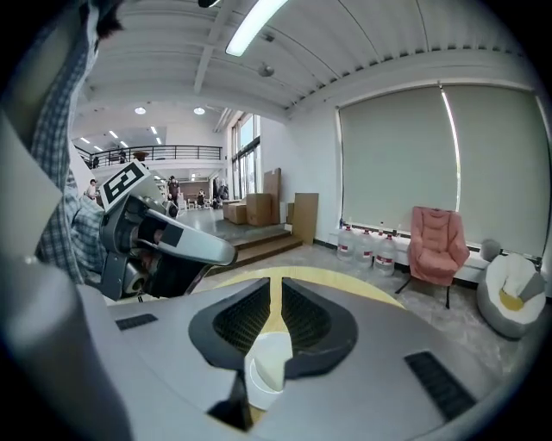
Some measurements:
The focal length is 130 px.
the spot at x=227, y=195 camera range:
20.5 ft
depth to the spot at x=245, y=248:
7.0 ft
distance the spot at x=247, y=131 to the spot at x=245, y=248:
16.3 ft
the spot at x=203, y=222 vs the spot at x=247, y=131 closest:
the spot at x=203, y=222
depth to the spot at x=262, y=202:
9.0 ft
viewer distance to the spot at x=274, y=208:
9.4 ft
depth at the spot at x=268, y=208:
9.3 ft
